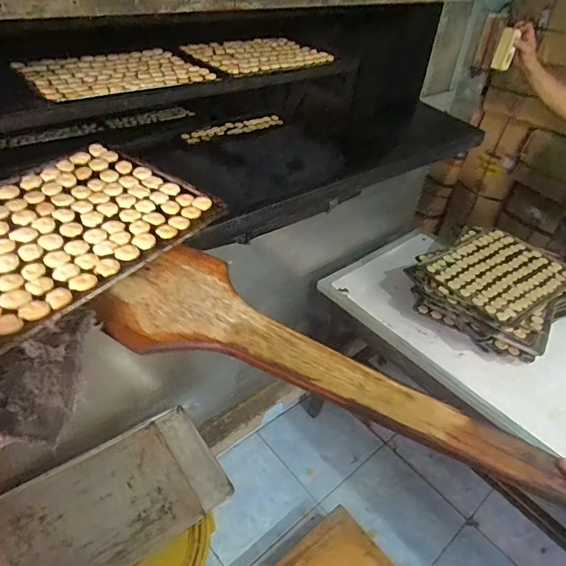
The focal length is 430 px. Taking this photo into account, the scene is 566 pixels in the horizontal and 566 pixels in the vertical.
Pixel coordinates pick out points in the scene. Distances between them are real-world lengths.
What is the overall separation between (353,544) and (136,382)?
0.89 m

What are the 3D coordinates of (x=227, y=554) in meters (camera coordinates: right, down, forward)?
(-0.200, 0.983, 1.549)

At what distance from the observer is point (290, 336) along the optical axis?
22.44 inches

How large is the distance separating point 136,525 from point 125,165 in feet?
2.85

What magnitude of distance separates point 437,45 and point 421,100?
0.16 m

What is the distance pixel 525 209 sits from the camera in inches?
100.89

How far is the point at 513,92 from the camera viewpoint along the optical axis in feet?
7.88

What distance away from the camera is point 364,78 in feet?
4.82

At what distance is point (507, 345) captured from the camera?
1.24 meters

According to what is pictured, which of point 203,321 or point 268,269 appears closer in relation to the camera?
point 203,321

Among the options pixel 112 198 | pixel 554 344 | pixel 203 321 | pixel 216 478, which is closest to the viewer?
pixel 203 321

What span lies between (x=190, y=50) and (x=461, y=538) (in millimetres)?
1969

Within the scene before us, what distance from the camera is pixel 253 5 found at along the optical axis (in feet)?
2.81

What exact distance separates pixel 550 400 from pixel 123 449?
4.003ft

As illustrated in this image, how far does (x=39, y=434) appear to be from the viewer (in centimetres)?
44.4

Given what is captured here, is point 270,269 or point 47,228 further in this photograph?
point 270,269

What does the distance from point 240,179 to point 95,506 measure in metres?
0.90

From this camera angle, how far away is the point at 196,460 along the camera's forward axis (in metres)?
1.21

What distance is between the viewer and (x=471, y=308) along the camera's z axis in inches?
49.40

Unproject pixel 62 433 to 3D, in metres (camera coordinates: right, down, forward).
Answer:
(-0.234, 0.160, 0.454)

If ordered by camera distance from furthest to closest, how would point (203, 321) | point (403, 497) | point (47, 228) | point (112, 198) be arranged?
1. point (403, 497)
2. point (112, 198)
3. point (47, 228)
4. point (203, 321)

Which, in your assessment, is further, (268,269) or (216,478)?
(268,269)

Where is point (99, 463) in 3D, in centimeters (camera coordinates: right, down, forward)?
(-50.1, 49.3, 117.2)
